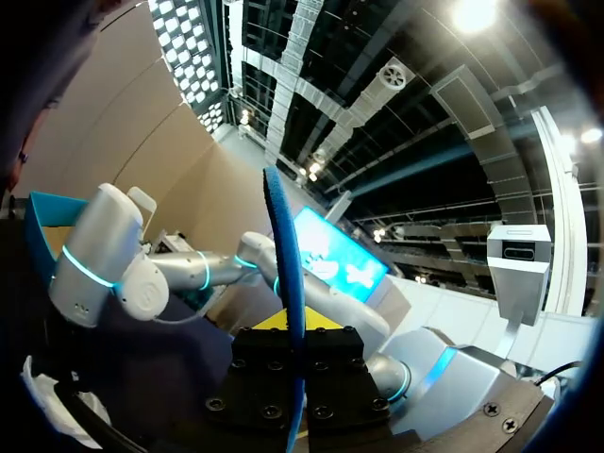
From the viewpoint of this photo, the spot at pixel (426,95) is 2.426m away.
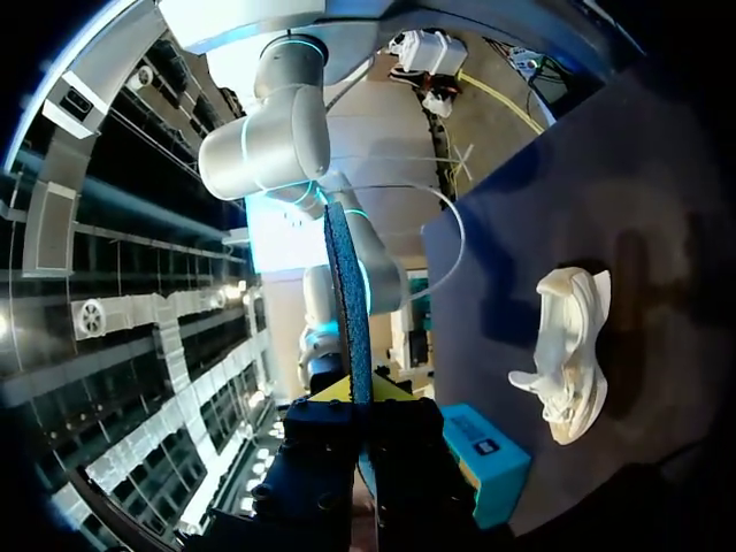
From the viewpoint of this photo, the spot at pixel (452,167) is 2.026m away.
